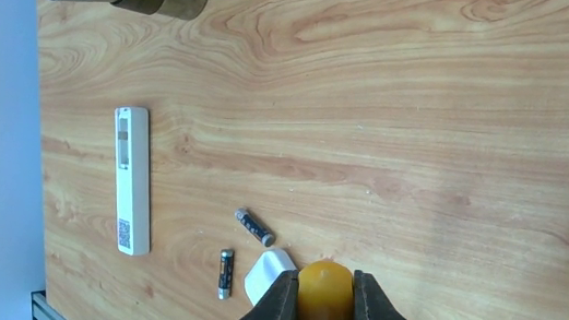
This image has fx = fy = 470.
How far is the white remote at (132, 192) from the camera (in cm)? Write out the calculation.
Physical size ≈ 14.8 cm
Endpoints: (132, 107), (132, 255)
Size in pixels = 255 − 107 = 148 px
Distance = focal length × physical size ÷ size in pixels = 470 × 14.8 ÷ 148 = 47.0 cm
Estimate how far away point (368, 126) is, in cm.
28.7
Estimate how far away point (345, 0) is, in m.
0.291
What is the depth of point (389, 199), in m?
0.282
